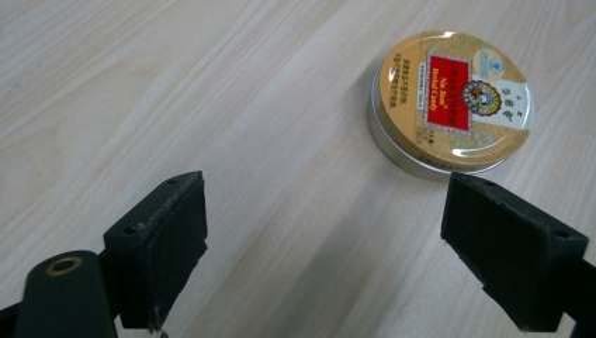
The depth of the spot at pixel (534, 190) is 14.7 cm.
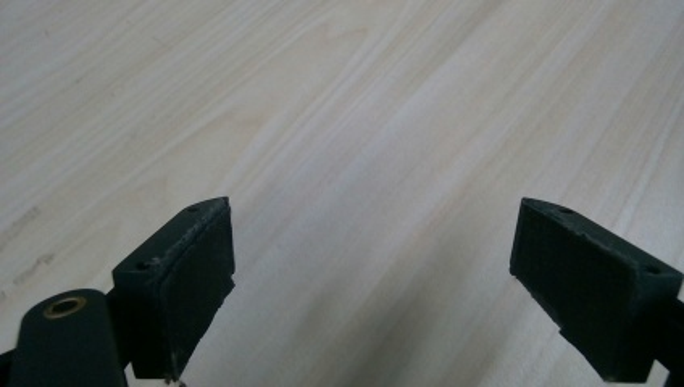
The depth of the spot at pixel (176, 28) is 21.1 cm.
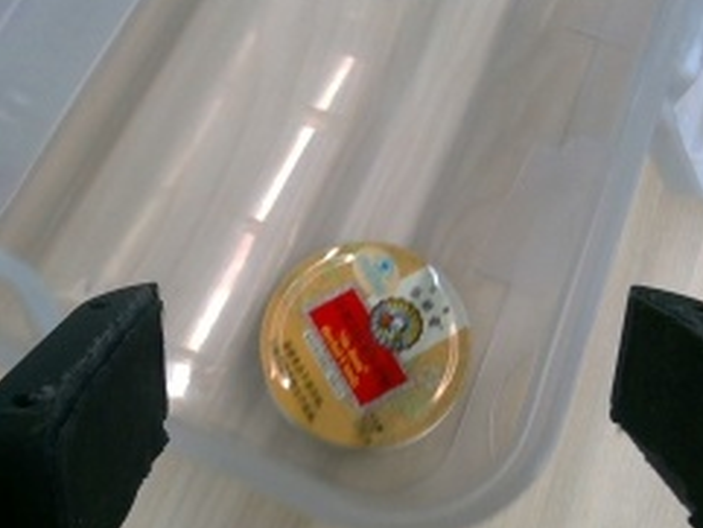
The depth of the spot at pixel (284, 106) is 27.2 cm.
